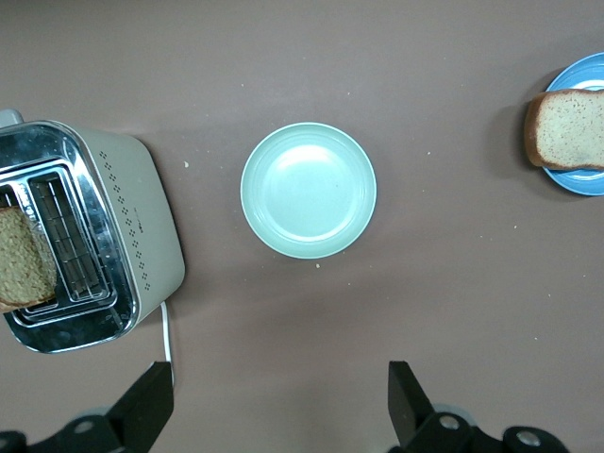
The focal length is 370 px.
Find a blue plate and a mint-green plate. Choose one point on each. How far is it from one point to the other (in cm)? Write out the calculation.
Blue plate: pixel (578, 180), depth ≈ 53.4 cm
Mint-green plate: pixel (309, 189), depth ≈ 54.8 cm
Gap across the image ≈ 39.6 cm
Depth gap = 54.8 − 53.4 = 1.4 cm
Distance = √(gap across the image² + depth gap²) = √(39.6² + 1.4²) = 39.6 cm
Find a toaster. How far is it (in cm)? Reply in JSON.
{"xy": [142, 217], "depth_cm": 45.4}
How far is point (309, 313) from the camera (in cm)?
58.7
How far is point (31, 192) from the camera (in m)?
0.378
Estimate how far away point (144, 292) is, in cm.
42.3
